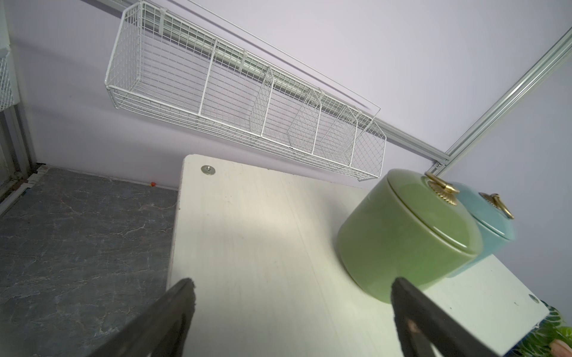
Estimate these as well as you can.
Left or right: where is the olive green canister relative to the jaws? Right
Distance the end effector must still advance to draw even with the olive green canister, in cm? Around 4.0 centimeters
